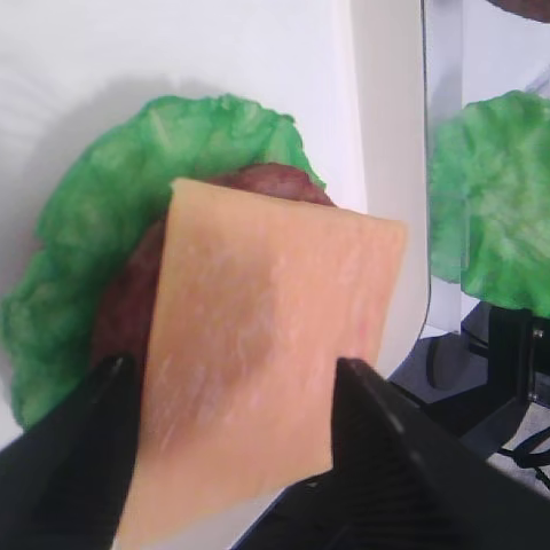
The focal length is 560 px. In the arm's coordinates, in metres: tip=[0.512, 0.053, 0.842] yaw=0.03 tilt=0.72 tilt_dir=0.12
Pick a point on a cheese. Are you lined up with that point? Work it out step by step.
Cheese: pixel (267, 344)
Where the gripper would land, going straight down: (207, 361)
Gap right in the image: about 0.017 m
Gap up in the image: about -0.001 m
Image right, in the arm's axes = (cos(yaw), sin(yaw)) = (cos(0.03), sin(0.03)) = (1.000, 0.030)
Image up, in the arm's axes = (-sin(yaw), cos(yaw)) = (-0.030, 1.000)
Move = gap right * image right + gap up * image up = 0.017 * (1.000, 0.030) + (-0.001) * (-0.030, 1.000) = (0.017, 0.000) m
Goal = tip + move = (0.512, 0.053) + (0.017, 0.000) = (0.529, 0.053) m
Distance to move = sqrt(0.017^2 + 0.000^2) = 0.017 m
Lined up (within 0.02 m)? 0.017 < 0.02, so yes
